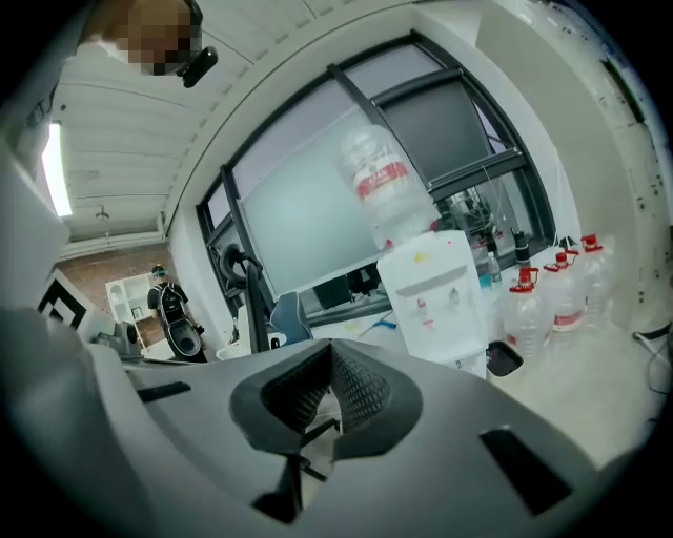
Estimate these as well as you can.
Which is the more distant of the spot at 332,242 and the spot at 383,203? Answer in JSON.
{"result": "spot at 332,242"}
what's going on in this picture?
a fisheye view over a grey gripper shows a white water dispenser with a big bottle on top, more jugs with red caps beside it, and a person standing in the background.
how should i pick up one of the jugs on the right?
by the red handle on top
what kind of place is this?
it's an indoor room that looks like an office or lab, with big dark-framed windows.
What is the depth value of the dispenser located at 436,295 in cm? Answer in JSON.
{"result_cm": 45.8}
